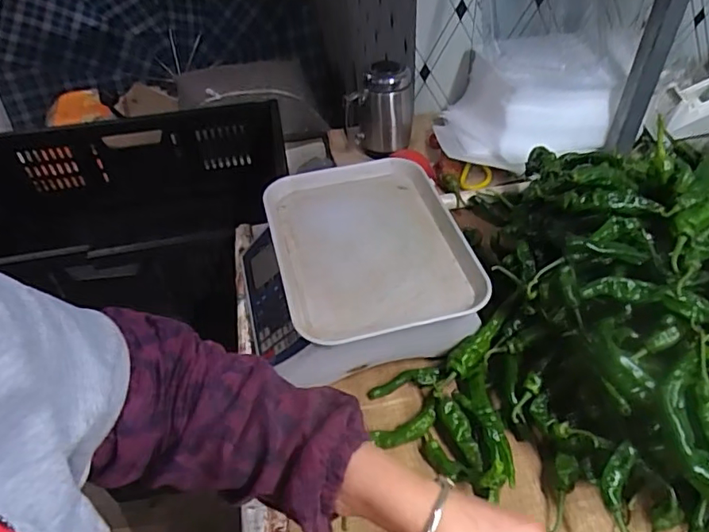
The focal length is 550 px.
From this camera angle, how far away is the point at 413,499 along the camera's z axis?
0.34 m

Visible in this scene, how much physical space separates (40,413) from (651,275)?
0.50 m

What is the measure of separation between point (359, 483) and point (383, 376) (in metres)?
0.30

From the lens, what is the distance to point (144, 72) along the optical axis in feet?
6.74

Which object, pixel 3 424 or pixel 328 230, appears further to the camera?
pixel 328 230

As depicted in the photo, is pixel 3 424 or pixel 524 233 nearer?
pixel 3 424

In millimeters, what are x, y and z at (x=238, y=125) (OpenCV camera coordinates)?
(-247, -300, 1175)

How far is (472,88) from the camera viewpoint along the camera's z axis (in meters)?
0.97

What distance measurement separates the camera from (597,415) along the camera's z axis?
1.673 feet

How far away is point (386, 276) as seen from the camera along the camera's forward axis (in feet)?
2.04

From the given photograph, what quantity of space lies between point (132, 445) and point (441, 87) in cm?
83.3

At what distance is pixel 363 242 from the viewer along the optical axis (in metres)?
0.67

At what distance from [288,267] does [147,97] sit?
3.419 feet

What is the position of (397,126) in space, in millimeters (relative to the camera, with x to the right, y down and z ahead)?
(71, -229, 901)

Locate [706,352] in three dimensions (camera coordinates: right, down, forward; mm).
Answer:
(306, 75, 472)

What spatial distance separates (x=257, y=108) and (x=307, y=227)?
55.4 cm

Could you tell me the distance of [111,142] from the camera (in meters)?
1.15

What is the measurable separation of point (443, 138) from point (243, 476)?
0.71 metres

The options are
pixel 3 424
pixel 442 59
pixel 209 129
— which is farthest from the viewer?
pixel 209 129

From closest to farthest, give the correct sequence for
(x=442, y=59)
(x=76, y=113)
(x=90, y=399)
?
(x=90, y=399) → (x=442, y=59) → (x=76, y=113)

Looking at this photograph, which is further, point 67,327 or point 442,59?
point 442,59

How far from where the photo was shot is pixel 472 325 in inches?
24.54

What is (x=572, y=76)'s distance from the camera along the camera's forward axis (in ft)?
2.65
